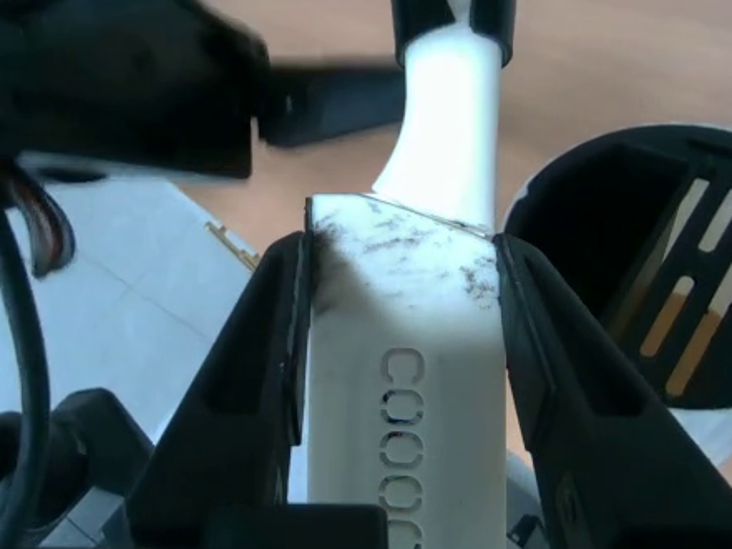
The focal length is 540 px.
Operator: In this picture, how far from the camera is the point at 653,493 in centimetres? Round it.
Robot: 7 centimetres.
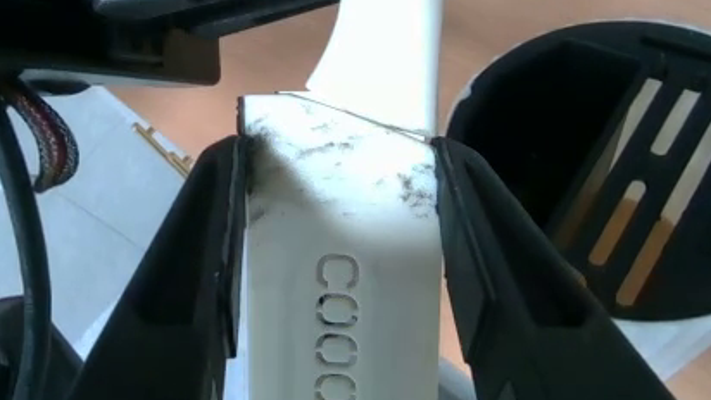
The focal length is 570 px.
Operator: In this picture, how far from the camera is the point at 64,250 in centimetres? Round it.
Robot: 120 centimetres.
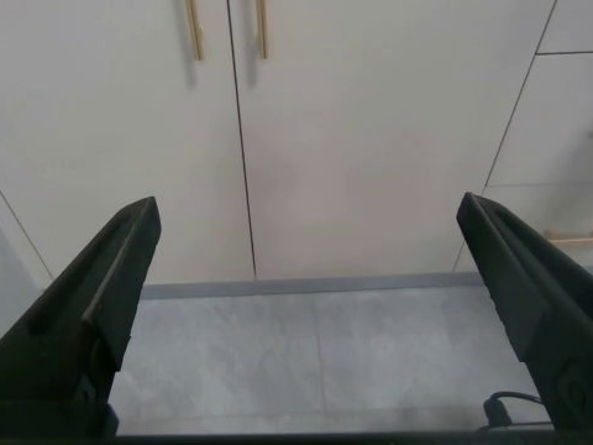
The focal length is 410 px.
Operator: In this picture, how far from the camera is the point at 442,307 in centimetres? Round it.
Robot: 95 centimetres.
